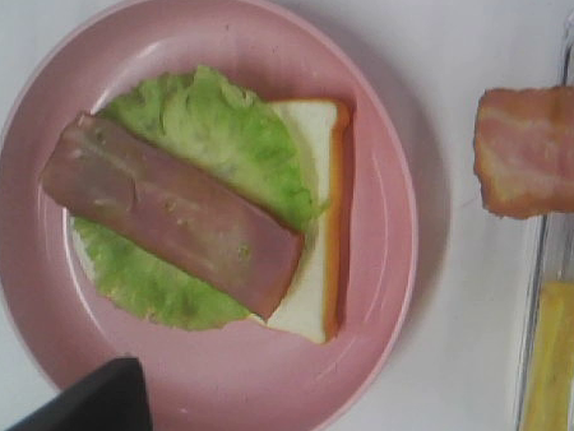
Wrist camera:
If the bacon near (x=555, y=151) had to be moved to sit on the centre marker, should it go right or left?
Answer: Left
If something struck the bacon near (x=555, y=151) on its left as seen in the photo, would the bacon near (x=555, y=151) move toward the edge or the middle of the frame?
Answer: The edge
